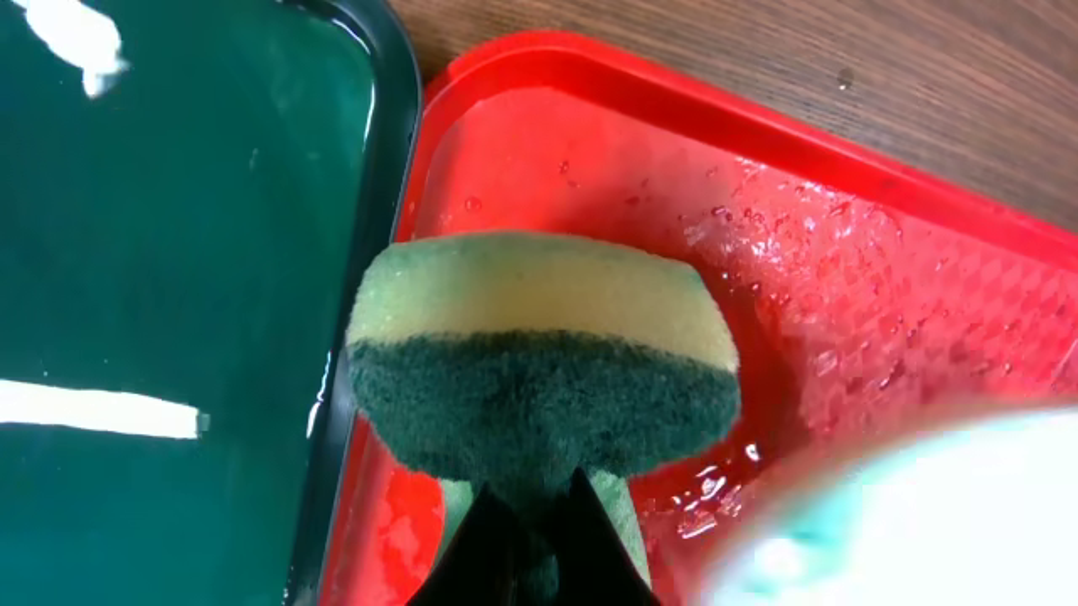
Sorting the image centre and the glossy dark green tray at (x=204, y=174) by x descending, which comes first, the centre or the object?
the centre
Turning the image 90 degrees clockwise, in which half would the glossy dark green tray at (x=204, y=174) land, bottom or top?
top
